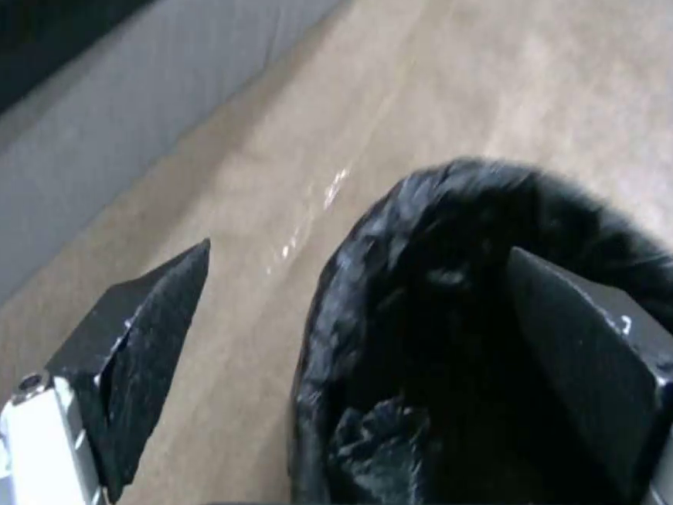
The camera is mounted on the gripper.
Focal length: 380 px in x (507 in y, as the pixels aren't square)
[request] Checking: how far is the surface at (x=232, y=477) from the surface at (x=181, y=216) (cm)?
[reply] roughly 24.9 centimetres
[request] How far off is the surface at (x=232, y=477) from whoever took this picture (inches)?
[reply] The surface at (x=232, y=477) sits about 14.7 inches away.
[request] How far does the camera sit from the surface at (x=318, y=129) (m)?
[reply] That's 0.586 metres.
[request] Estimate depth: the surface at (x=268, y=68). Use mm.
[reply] Its depth is about 615 millimetres.
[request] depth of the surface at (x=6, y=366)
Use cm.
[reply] Roughly 37.8 centimetres.
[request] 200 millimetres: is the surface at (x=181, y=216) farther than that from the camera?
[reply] Yes
